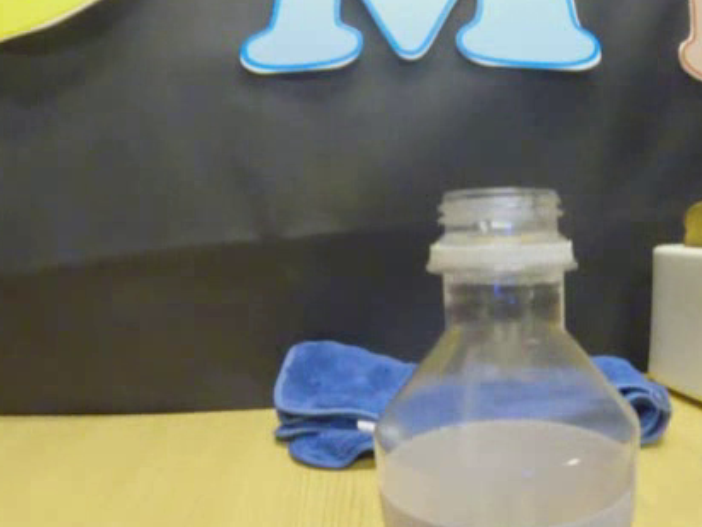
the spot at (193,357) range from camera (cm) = 54.3
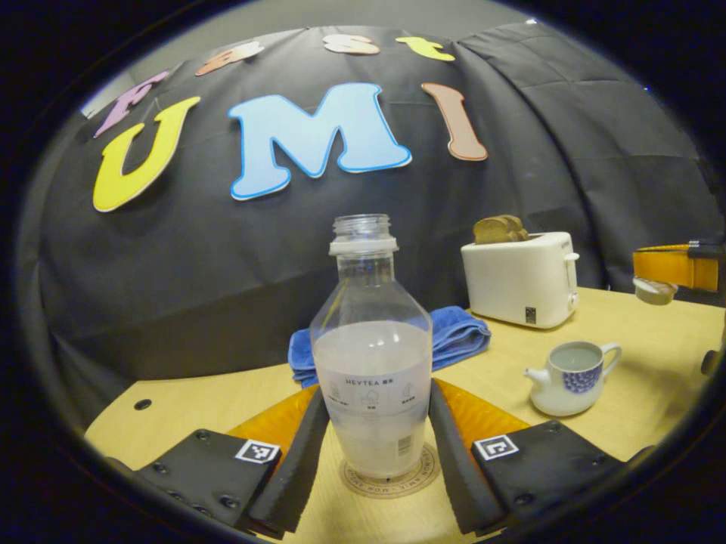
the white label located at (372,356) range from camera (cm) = 9.2
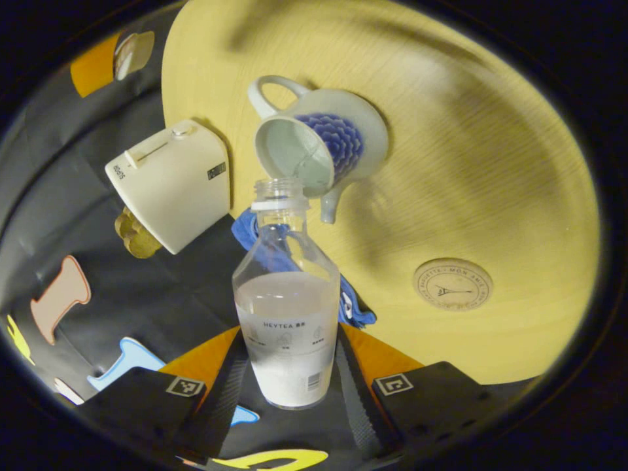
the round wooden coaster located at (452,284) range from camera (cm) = 20.0
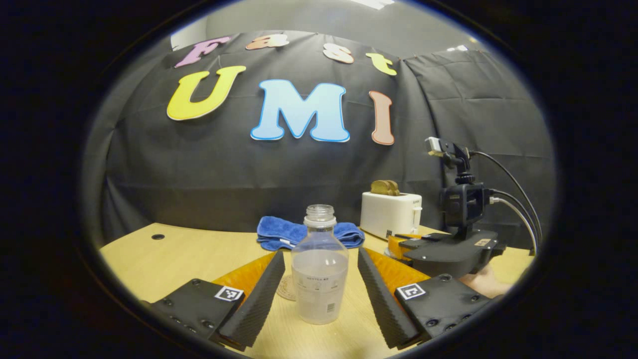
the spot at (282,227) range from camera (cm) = 50.4
